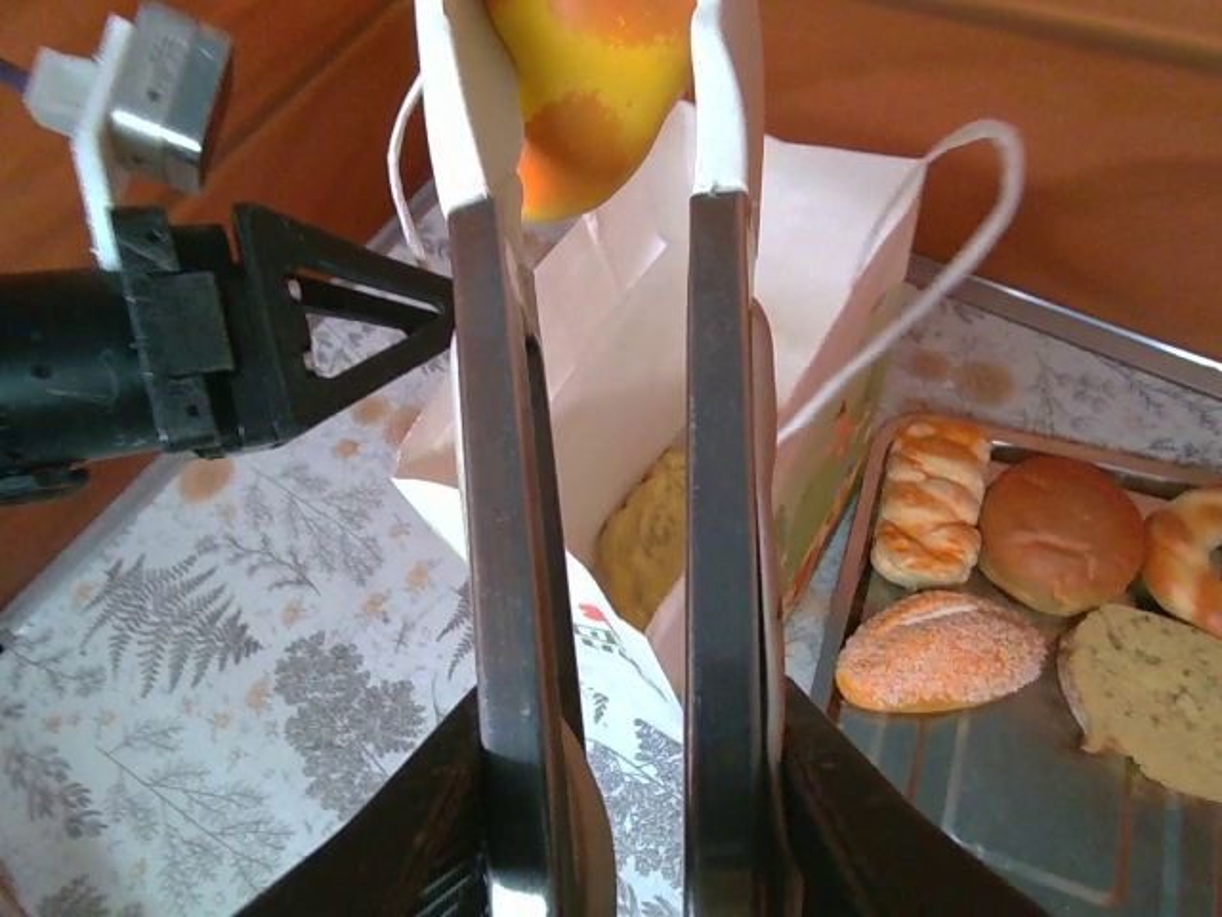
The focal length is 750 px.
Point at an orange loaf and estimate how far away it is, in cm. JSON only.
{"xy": [944, 648], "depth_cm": 40.0}
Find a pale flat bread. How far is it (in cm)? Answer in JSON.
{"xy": [1158, 696], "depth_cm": 39.9}
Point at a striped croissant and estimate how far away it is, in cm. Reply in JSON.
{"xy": [932, 501], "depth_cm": 44.5}
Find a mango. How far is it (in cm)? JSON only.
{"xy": [573, 98], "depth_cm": 11.9}
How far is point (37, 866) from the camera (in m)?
0.475
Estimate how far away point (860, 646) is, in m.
0.427
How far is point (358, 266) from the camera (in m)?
0.228
